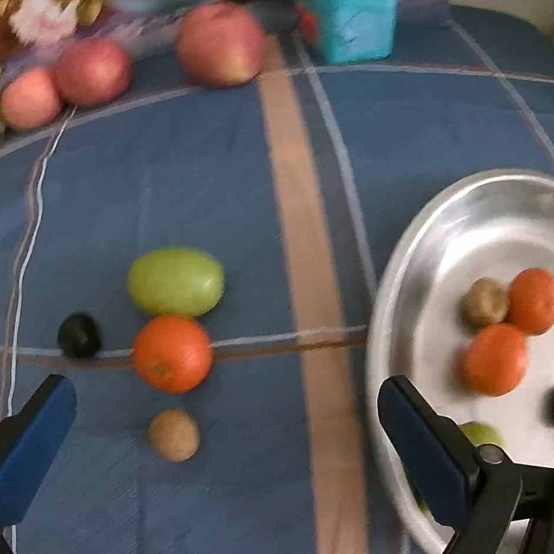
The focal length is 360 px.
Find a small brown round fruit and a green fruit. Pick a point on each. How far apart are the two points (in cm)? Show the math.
Small brown round fruit: pixel (172, 431), depth ≈ 15.8 cm
Green fruit: pixel (169, 281), depth ≈ 17.9 cm
Offset in the image plane ≈ 7.1 cm
Depth offset = 17.9 − 15.8 = 2.1 cm
Straight-line distance = √(offset in the image plane² + depth offset²) = √(7.1² + 2.1²) = 7.4 cm
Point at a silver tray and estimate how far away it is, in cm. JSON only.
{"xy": [504, 223], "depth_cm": 17.2}
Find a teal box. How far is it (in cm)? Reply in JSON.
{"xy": [348, 14], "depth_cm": 22.2}
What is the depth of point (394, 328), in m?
0.152
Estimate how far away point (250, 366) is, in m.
0.183
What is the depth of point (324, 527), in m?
0.139
